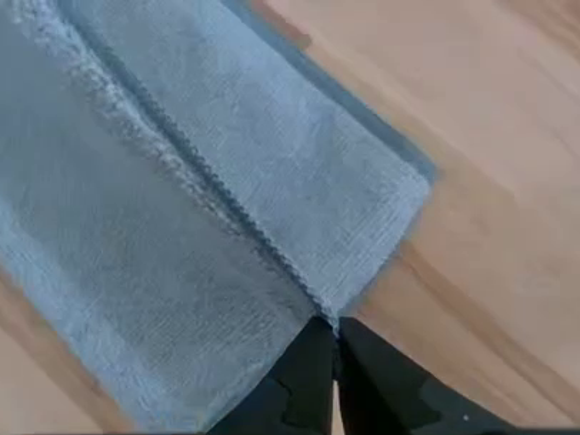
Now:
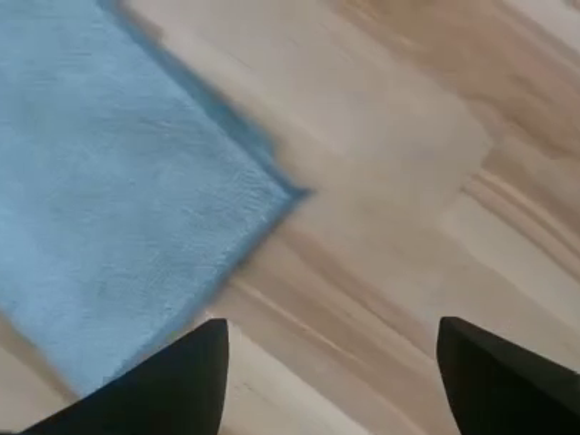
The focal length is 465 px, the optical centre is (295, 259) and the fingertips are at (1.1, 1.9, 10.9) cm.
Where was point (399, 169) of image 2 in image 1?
out of view
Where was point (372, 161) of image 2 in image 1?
[557, 207]
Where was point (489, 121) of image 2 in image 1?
out of view
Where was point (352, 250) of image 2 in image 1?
[513, 310]
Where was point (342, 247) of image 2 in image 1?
[500, 304]
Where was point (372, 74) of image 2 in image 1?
[572, 103]
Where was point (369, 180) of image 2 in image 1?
[549, 228]
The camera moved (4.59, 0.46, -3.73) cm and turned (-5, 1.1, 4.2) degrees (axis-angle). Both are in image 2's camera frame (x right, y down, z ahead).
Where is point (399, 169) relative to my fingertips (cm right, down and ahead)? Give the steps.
Same point in image 1: out of view, so can't triangulate
Depth ≈ 18.4 cm
Right of the camera = (x - centre x) * depth / focal length = (399 - 295) * 18.4 / 465 = 4.1 cm
Down from the camera = (y - centre y) * depth / focal length = (169 - 259) * 18.4 / 465 = -3.6 cm
Offset = (right, down, depth) - fingertips = (4.1, -3.6, 18.4) - (1.1, 1.9, 10.9) = (3.0, -5.5, 7.5) cm
Between the fingers? no
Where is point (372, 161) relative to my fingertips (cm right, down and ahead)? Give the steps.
Same point in image 1: (557, 207)
Lens distortion: small
Without the rotation = (557, 207) rotated by (5, -1.1, -4.2) degrees = (543, 147)
Shift in x = 543 - 372 = 171 px
Pixels from centre = 543 - 295 = 248 px
Depth = (focal length * move right - pixels from centre * move ahead) / shift = (465 * 4.59 - 248 * (-3.73)) / 171 = (2134.35 - (-925.04)) / 171 = 3059.39 / 171 = 17.9 cm
Right of the camera = (x - centre x) * depth / focal length = (372 - 295) * 17.9 / 465 = 3.0 cm
Down from the camera = (y - centre y) * depth / focal length = (161 - 259) * 17.9 / 465 = -3.8 cm
Offset = (right, down, depth) - fingertips = (3.0, -3.8, 17.9) - (1.1, 1.9, 10.9) = (1.9, -5.7, 7.0) cm
Between the fingers? no
